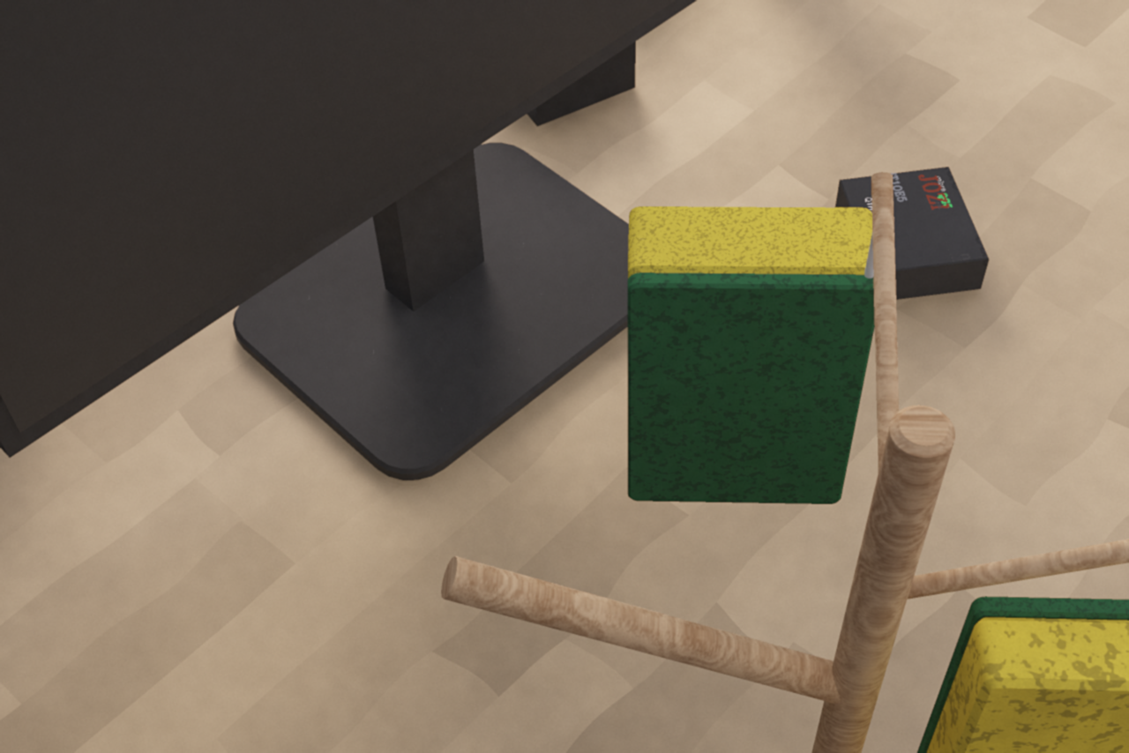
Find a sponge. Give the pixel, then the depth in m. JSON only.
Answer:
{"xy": [745, 351], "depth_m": 0.467}

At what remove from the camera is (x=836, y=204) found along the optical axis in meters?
0.913

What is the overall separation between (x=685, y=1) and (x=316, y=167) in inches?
10.45

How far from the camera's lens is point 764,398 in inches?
19.09

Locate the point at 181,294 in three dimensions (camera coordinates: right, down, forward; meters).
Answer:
(-0.178, -0.038, 0.702)

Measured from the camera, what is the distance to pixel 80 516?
79.5cm

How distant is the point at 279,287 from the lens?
0.879 meters

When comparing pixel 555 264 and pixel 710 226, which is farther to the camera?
pixel 555 264

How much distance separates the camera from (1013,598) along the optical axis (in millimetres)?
410

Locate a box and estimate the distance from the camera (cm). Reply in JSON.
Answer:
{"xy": [926, 232], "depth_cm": 87.0}

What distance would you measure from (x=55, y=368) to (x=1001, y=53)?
652 millimetres

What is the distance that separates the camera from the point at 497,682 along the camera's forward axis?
728 mm

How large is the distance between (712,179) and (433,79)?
0.821 ft

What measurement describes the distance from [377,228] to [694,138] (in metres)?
0.237

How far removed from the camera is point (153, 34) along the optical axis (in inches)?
23.82

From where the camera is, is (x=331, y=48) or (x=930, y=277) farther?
(x=930, y=277)

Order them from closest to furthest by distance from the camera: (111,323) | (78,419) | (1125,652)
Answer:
(1125,652) → (111,323) → (78,419)

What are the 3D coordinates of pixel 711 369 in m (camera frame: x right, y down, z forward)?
(0.046, -0.002, 0.475)

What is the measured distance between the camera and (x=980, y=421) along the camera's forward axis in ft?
2.683
